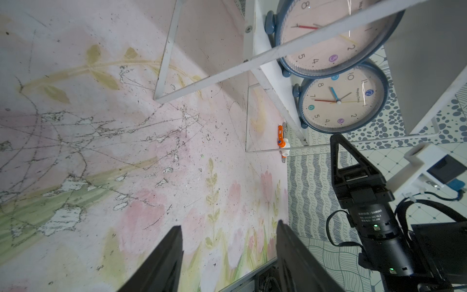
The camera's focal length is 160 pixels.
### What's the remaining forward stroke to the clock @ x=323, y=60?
I'd say 17.8 cm.

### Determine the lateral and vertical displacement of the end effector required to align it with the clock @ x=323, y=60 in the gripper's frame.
It's 12.4 cm to the right and 8.1 cm up.

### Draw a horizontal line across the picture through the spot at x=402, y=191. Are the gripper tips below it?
Yes.

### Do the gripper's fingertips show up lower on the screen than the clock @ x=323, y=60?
Yes.

